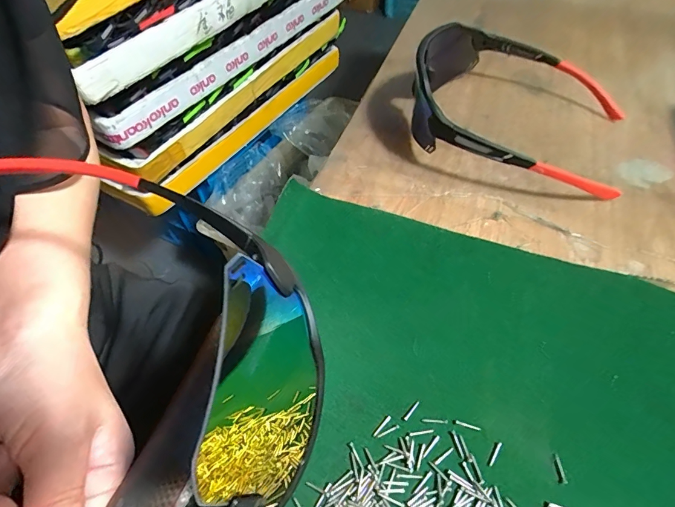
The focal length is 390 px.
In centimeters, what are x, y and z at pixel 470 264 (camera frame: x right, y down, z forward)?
(8.7, 0.7, 25.6)

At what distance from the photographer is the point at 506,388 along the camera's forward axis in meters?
0.209

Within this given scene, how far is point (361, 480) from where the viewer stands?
177mm

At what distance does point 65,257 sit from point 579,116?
42.7 cm

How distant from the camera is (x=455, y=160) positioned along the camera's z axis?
1.029 ft

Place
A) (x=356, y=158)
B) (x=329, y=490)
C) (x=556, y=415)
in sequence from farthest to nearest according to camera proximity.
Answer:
1. (x=356, y=158)
2. (x=556, y=415)
3. (x=329, y=490)

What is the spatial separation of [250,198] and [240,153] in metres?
0.115

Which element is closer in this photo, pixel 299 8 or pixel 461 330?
pixel 461 330

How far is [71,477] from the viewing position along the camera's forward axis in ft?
0.527

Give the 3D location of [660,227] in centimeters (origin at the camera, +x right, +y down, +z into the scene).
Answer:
(23.2, -1.8, 28.1)

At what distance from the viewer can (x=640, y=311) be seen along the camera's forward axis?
0.235 metres

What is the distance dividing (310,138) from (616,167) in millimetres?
785

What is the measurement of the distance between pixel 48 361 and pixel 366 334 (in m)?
0.155

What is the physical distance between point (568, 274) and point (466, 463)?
0.141 metres

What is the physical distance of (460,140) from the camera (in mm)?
278

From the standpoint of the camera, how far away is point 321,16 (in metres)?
0.889

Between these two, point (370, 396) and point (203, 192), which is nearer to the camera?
point (370, 396)

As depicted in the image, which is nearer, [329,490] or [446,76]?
[329,490]

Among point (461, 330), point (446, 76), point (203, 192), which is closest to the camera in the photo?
point (461, 330)

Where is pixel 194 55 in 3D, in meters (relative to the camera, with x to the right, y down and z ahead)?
(-0.251, -0.347, 0.686)

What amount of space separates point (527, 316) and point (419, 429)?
3.79 inches

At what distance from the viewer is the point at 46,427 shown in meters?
0.161

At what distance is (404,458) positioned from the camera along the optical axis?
7.20 inches
